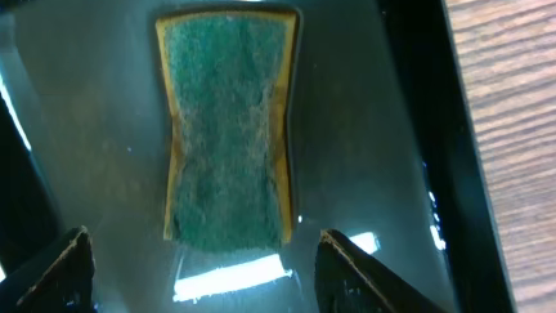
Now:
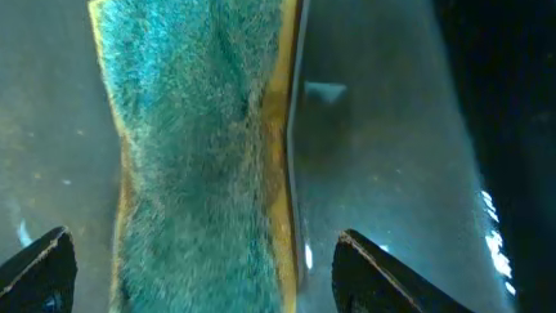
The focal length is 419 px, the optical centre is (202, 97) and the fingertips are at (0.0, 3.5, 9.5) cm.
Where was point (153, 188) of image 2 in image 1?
[198, 150]
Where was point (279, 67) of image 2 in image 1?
[283, 71]
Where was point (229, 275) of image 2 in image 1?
[248, 208]
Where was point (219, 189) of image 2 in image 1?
[242, 151]
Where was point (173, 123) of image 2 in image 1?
[213, 106]
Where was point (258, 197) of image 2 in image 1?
[267, 156]
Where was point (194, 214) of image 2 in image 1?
[226, 167]
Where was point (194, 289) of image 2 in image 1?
[225, 217]
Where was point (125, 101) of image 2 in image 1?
[181, 92]
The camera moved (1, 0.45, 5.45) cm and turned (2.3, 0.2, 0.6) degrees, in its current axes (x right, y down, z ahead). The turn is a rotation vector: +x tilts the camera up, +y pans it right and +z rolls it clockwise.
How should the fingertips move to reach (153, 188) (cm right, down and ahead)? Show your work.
Same point in image 1: (198, 150)
Lens distortion: small
Without the rotation = (198, 150) rotated by (-2.3, -0.2, -0.6) degrees = (197, 167)
Shift in x = 197 - 153 = 44 px
Pixels from centre = 197 - 202 = -5 px
Depth = (focal length * move right - pixels from centre * move ahead) / shift = (419 * 1 - (-5) * 5.45) / 44 = (419 - (-27.25)) / 44 = 446.25 / 44 = 10.1 cm
Right of the camera = (x - centre x) * depth / focal length = (153 - 202) * 10.1 / 419 = -1.2 cm
Down from the camera = (y - centre y) * depth / focal length = (188 - 97) * 10.1 / 419 = 2.2 cm
From the fingertips = (right, down, depth) - fingertips = (-1.2, 2.2, 10.1) - (0.0, 3.5, 9.5) = (-1.2, -1.3, 0.6) cm
Between the fingers? maybe
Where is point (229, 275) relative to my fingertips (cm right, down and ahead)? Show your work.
Same point in image 1: (248, 208)
Lens distortion: small
Without the rotation = (248, 208) rotated by (-2.3, -0.2, -0.6) degrees = (248, 226)
Shift in y = 226 - 275 = -49 px
Pixels from centre = 226 - 97 = 129 px
Depth = (focal length * move down - pixels from centre * move ahead) / shift = (419 * 0.45 - 129 * 5.45) / (-49) = (188.55 - 703.05) / (-49) = -514.5 / (-49) = 10.5 cm
Right of the camera = (x - centre x) * depth / focal length = (229 - 202) * 10.5 / 419 = 0.7 cm
Down from the camera = (y - centre y) * depth / focal length = (275 - 97) * 10.5 / 419 = 4.5 cm
From the fingertips = (right, down, depth) - fingertips = (0.7, 4.5, 10.5) - (0.0, 3.5, 9.5) = (0.7, 1.0, 1.0) cm
Between the fingers? maybe
